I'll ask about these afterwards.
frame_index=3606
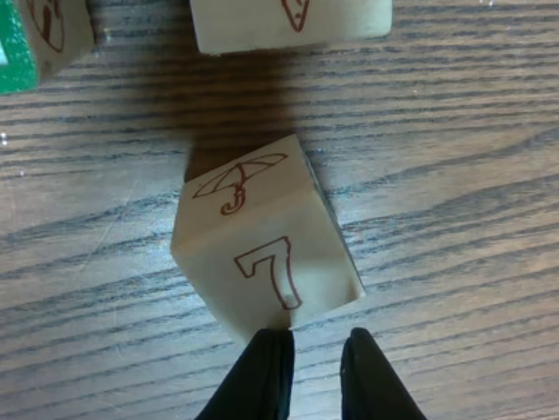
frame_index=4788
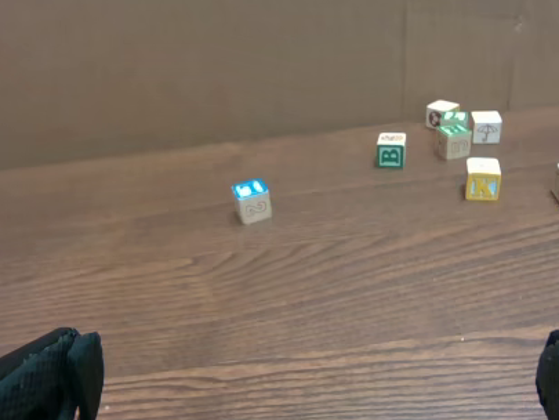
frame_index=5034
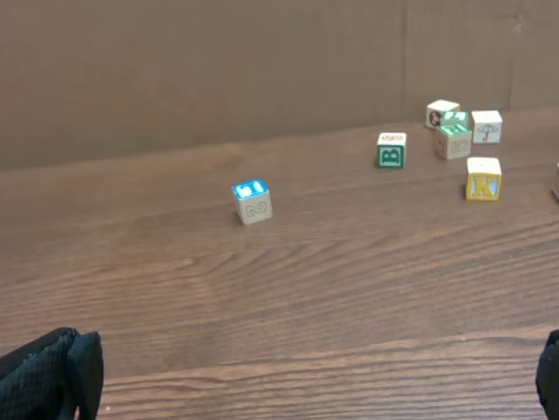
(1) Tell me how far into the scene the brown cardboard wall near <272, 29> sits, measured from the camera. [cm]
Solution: 56.4 cm.
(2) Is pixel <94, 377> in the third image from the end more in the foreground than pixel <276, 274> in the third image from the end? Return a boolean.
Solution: False
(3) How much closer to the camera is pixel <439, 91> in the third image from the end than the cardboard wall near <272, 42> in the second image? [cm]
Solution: 46.9 cm.
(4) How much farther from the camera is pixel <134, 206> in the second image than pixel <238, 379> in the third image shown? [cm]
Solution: 21.3 cm.
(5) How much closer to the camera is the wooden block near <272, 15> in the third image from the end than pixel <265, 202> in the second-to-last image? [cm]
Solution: 37.3 cm.
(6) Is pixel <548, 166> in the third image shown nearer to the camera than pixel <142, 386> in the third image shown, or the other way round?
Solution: Pixel <142, 386> in the third image shown.
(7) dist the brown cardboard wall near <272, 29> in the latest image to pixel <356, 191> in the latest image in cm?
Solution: 24.6 cm.
